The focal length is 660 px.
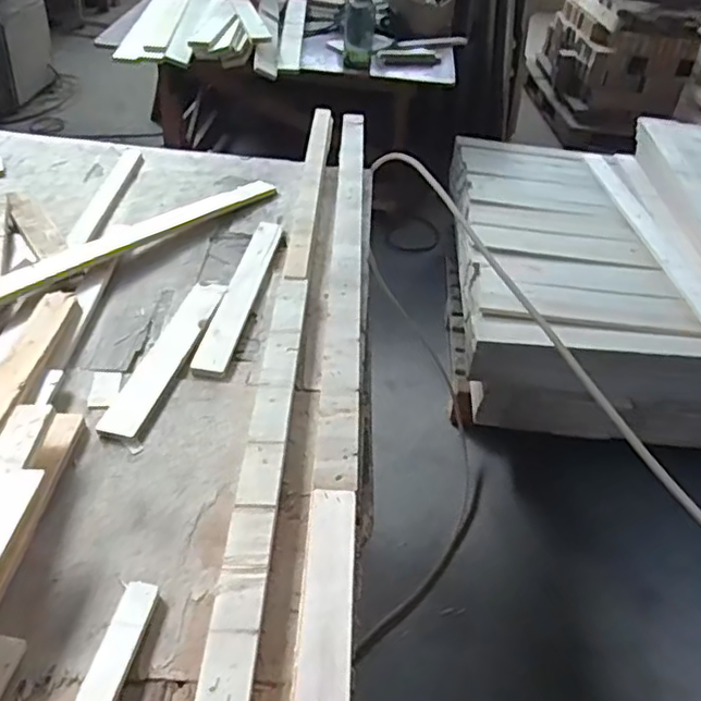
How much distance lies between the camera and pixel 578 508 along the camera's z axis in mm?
1530

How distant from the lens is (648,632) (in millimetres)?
1408

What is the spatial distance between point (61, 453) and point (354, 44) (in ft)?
5.549

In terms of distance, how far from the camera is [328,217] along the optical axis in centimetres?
137.3

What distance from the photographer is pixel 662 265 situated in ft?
5.602

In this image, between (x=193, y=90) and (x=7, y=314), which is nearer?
(x=7, y=314)

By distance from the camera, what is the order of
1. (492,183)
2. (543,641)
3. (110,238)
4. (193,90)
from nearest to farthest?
(110,238)
(543,641)
(492,183)
(193,90)

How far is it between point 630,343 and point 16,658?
1.351m

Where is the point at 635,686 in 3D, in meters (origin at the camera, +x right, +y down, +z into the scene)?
(0.583, 0.688, 1.361)

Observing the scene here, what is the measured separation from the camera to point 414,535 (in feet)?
4.769

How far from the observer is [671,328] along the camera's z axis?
1.541 m

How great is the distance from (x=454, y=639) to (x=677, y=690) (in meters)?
0.463

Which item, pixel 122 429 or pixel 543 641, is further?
pixel 543 641

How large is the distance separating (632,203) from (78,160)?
4.958 feet

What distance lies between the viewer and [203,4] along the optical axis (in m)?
2.334

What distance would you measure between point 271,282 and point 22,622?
0.661m

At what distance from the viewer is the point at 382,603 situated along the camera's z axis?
141.1 centimetres

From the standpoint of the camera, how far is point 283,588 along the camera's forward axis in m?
0.758

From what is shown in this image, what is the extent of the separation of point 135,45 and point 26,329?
1.352m

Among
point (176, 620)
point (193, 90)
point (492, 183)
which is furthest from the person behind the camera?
point (193, 90)

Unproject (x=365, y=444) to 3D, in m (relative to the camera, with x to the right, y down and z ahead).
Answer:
(0.020, 0.131, 0.922)

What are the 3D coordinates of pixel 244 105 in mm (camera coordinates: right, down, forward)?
(-394, -912, 2471)

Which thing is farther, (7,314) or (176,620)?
(7,314)
